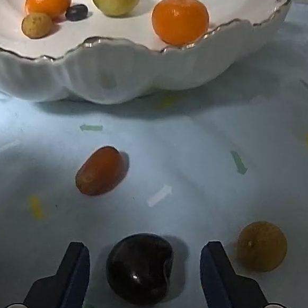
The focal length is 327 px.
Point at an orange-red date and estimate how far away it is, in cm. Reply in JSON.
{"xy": [102, 169], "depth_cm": 16.4}
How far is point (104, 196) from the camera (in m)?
0.16
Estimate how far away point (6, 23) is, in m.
0.28
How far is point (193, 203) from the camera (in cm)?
15.9
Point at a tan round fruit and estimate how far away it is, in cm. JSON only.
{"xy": [261, 245], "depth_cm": 12.7}
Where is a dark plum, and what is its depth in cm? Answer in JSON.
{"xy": [140, 269], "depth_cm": 11.9}
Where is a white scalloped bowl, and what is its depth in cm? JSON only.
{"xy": [87, 73], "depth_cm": 14.8}
